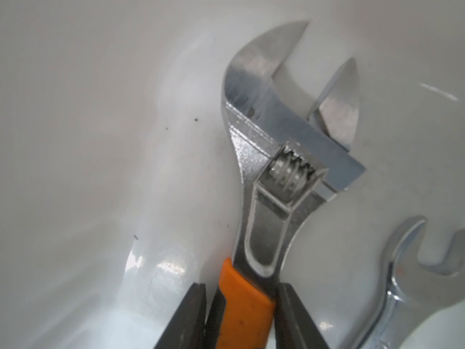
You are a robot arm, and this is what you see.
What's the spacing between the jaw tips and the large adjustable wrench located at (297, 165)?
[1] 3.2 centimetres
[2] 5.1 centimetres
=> 2
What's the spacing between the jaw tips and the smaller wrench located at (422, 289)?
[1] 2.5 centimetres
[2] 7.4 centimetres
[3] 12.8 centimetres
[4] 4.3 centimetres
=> 2
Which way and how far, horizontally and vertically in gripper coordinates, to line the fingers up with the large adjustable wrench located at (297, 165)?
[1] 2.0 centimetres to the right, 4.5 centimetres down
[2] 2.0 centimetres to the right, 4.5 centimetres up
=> 2
